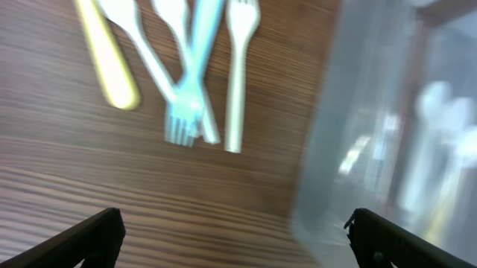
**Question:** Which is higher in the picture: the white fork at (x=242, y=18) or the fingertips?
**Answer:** The white fork at (x=242, y=18).

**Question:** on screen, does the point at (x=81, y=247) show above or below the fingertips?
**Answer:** Below.

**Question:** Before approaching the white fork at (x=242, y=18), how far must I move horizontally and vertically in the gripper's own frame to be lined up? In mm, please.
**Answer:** 4 mm to the right; 70 mm up.

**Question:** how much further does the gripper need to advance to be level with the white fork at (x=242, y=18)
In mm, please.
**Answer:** About 183 mm.

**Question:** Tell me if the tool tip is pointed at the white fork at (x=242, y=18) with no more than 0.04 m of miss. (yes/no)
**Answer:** No.

